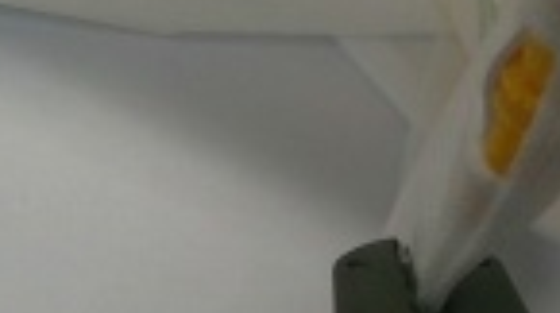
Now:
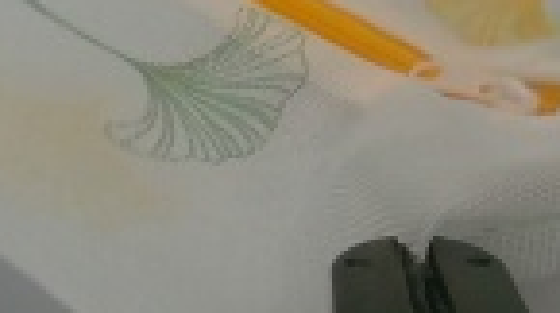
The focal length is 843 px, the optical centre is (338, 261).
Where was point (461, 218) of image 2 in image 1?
out of view
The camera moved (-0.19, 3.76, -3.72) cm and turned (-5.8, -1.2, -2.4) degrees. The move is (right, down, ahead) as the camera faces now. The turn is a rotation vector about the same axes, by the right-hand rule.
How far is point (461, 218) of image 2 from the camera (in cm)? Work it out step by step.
In image 1: out of view, so can't triangulate
Depth by eye ~ 16.0 cm
